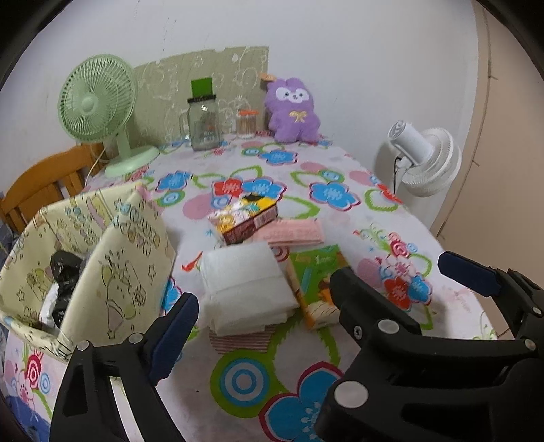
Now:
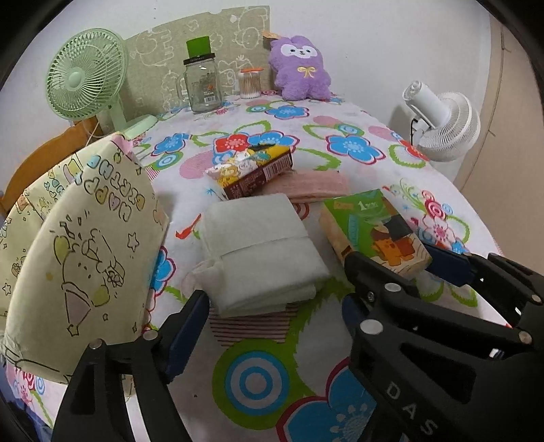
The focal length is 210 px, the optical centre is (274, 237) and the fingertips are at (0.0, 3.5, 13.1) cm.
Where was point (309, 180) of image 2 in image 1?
[291, 227]
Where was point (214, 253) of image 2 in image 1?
[212, 289]
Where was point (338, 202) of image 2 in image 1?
[300, 256]
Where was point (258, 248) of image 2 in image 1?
[245, 286]
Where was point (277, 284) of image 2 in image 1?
[258, 312]
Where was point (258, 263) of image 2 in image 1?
[244, 297]
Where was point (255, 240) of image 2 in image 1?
[242, 280]
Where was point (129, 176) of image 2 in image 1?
[149, 220]
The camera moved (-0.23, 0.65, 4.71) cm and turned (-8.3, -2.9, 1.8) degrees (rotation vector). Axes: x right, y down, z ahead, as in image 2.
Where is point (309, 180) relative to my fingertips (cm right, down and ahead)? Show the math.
Match in image 1: (291, 227)
Lens distortion: too large to triangulate
Depth by eye ≈ 18.8 cm
Right of the camera ≈ 3.3 cm
Down from the camera ≈ -5.4 cm
From the fingertips = (right, down, depth) − fingertips = (3.3, -5.4, 18.8) − (0.0, 3.5, 13.1) = (3.3, -8.9, 5.7) cm
Would the fingertips close on that exact spot? no
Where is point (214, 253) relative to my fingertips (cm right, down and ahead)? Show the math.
Match in image 1: (212, 289)
Lens distortion: too large to triangulate
Depth by eye ≈ 12.1 cm
Right of the camera = (x − centre x) × depth / focal length = (214 − 274) × 12.1 / 210 = -3.5 cm
Down from the camera = (y − centre y) × depth / focal length = (253 − 237) × 12.1 / 210 = 0.9 cm
From the fingertips = (right, down, depth) − fingertips = (-3.5, 0.9, 12.1) − (0.0, 3.5, 13.1) = (-3.5, -2.6, -1.0) cm
Would the fingertips close on that exact spot? no
